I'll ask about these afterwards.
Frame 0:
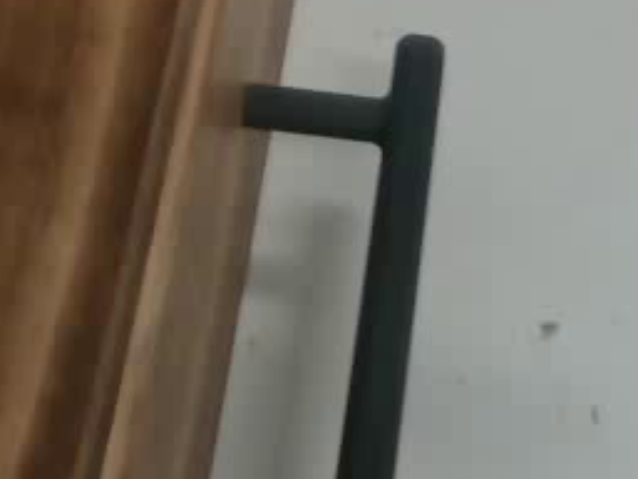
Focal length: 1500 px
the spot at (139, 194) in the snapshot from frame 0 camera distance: 34 centimeters
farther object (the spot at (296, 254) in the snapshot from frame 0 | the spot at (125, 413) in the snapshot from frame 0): the spot at (296, 254) in the snapshot from frame 0
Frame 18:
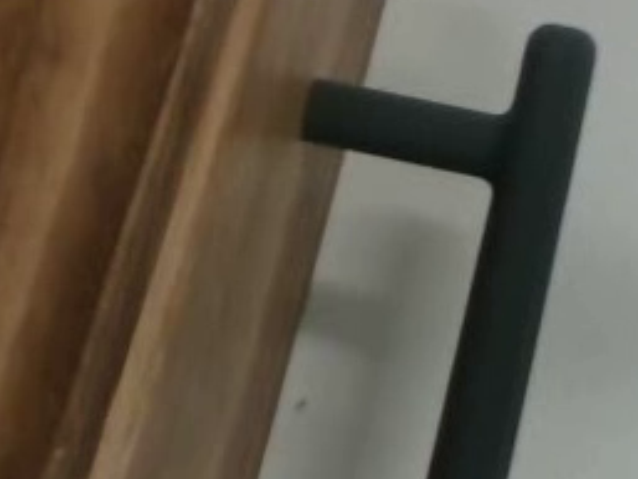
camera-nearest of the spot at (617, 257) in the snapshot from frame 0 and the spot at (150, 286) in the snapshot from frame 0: the spot at (150, 286) in the snapshot from frame 0
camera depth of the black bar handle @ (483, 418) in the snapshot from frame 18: 28 centimeters
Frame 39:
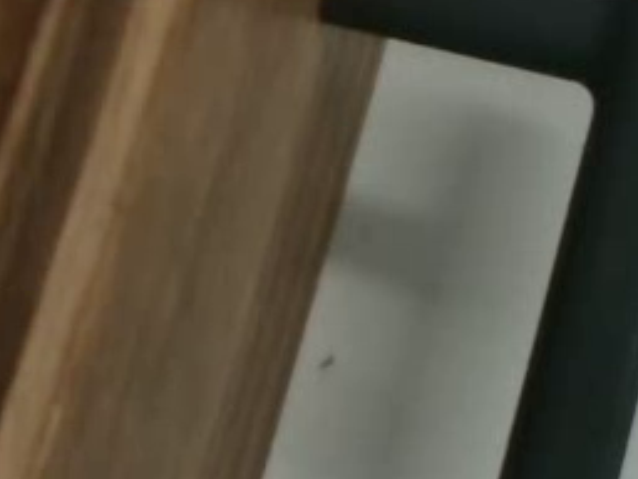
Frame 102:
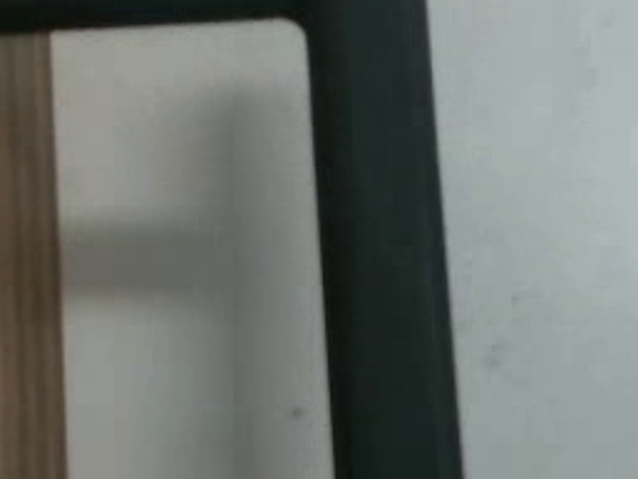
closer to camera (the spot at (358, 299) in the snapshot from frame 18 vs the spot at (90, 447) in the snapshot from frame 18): the spot at (90, 447) in the snapshot from frame 18
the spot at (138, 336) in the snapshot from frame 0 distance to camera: 33 centimeters
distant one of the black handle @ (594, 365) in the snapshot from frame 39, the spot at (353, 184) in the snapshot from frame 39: the spot at (353, 184) in the snapshot from frame 39
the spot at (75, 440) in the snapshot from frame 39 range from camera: 15 centimeters
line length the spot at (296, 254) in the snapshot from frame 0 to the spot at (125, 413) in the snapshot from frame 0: 17 centimeters
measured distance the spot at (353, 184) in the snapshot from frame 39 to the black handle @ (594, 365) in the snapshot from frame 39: 9 centimeters
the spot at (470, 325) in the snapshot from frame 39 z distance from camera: 27 centimeters
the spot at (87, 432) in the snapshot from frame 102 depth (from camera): 25 centimeters
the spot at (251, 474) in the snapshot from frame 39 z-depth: 25 centimeters
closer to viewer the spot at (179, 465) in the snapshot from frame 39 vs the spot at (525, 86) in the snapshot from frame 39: the spot at (179, 465) in the snapshot from frame 39
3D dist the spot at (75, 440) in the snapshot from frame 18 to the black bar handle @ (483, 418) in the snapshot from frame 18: 9 centimeters
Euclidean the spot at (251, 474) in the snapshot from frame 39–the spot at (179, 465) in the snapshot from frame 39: 6 centimeters
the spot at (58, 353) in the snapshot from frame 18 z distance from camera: 22 centimeters
